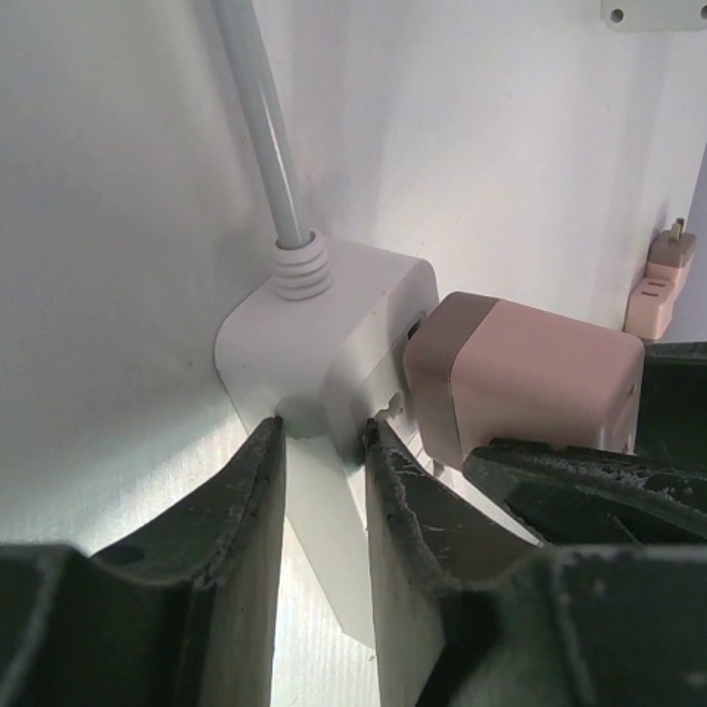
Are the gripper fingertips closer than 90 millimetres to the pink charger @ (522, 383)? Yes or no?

Yes

